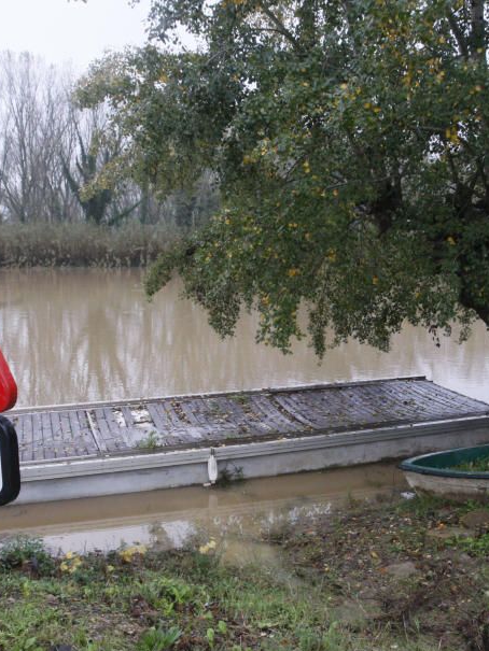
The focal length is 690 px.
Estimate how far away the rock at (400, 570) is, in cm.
598.8
